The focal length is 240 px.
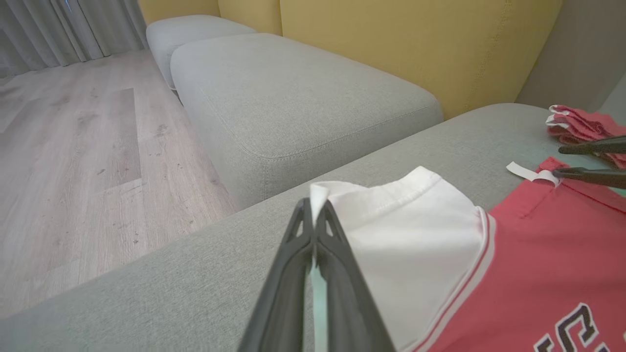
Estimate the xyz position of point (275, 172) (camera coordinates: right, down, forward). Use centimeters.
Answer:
(-6.9, -2.6, 44.1)

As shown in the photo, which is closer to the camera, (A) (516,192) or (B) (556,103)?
(A) (516,192)

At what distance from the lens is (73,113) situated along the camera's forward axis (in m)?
1.385

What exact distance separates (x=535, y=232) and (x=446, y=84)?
0.555 m

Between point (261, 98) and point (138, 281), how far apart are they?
0.451 meters

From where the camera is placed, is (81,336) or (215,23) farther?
(215,23)

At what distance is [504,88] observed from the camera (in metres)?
0.647

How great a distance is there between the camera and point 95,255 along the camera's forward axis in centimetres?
66.3

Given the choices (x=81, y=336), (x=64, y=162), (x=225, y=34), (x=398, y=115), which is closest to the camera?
(x=81, y=336)

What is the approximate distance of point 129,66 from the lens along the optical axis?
2093 millimetres

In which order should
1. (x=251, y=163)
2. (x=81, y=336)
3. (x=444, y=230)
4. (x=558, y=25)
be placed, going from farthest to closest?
(x=558, y=25) → (x=251, y=163) → (x=81, y=336) → (x=444, y=230)

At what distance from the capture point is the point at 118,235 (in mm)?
714

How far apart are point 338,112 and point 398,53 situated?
1.294 ft

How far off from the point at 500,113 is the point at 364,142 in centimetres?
29.3

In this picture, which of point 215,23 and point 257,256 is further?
point 215,23

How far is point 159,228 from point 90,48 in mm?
2852

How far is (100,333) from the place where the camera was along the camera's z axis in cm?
18.9

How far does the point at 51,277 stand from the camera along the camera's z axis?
24.06 inches

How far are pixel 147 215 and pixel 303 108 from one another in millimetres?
634

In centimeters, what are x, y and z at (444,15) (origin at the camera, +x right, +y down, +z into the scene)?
(33.4, -43.5, 58.9)

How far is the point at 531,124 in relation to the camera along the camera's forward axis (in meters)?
0.431

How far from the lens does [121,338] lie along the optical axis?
0.184 meters

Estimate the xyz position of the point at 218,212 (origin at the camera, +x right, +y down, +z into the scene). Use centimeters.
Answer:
(-30.5, 8.5, 77.4)
